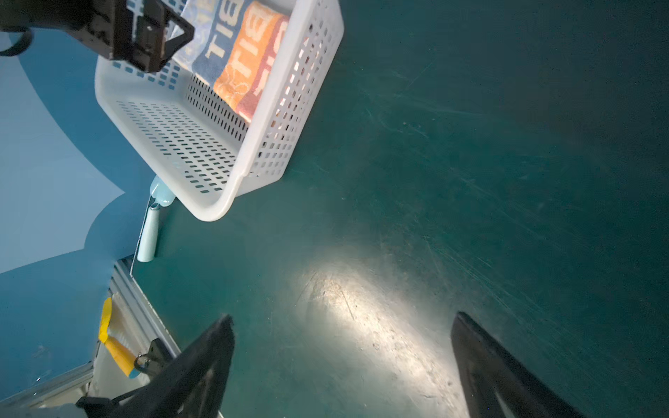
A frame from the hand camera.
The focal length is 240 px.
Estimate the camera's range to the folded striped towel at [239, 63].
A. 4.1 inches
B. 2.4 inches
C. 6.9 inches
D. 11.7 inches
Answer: D.
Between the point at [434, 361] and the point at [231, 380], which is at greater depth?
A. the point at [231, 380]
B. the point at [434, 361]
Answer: A.
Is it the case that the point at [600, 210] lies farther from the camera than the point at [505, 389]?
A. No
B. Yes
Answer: B.
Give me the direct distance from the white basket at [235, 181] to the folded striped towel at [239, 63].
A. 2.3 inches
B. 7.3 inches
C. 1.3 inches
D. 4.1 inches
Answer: B.
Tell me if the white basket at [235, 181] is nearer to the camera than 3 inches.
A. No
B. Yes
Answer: A.
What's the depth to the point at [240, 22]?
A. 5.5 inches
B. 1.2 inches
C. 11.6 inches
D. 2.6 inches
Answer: C.
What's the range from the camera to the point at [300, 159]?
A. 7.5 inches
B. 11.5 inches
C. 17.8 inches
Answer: B.
